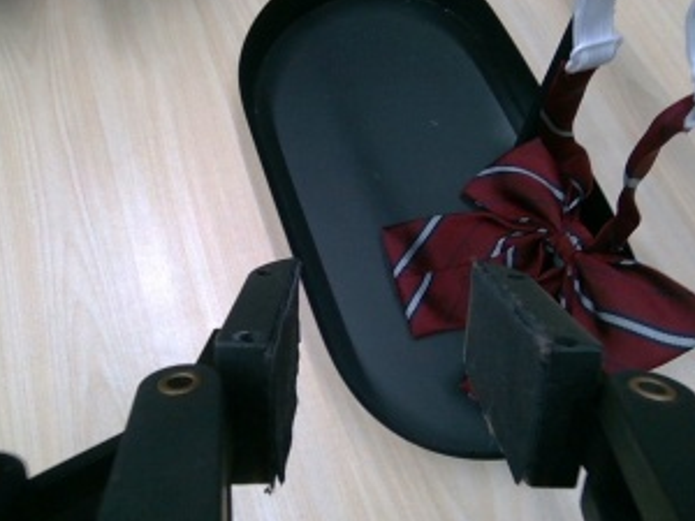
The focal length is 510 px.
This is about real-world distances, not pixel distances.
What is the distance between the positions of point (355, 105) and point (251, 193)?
0.085 m

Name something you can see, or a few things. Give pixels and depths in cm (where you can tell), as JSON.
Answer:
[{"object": "black oval tray", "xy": [367, 123], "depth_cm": 30.9}, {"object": "dark red striped bow tie", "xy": [538, 255]}]

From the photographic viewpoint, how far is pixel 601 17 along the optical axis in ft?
0.506

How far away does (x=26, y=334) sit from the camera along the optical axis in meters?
0.288

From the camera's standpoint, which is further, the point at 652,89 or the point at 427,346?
the point at 652,89

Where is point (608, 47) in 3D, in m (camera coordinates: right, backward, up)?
(0.081, -0.158, 0.066)

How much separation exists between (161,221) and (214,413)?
0.263 meters

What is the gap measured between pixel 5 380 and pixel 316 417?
0.590 feet

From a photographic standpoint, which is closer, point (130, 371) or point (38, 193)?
point (130, 371)

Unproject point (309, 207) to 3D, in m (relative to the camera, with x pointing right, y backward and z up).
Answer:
(-0.023, -0.296, 0.031)

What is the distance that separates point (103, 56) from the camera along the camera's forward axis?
34.3cm

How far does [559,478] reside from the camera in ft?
0.245

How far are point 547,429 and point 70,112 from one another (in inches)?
14.09

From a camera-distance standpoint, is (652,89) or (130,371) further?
(652,89)

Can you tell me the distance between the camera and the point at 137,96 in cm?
33.1

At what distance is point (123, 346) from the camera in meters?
0.281

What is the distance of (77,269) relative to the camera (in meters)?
0.297

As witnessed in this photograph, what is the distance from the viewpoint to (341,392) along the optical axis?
0.871 feet
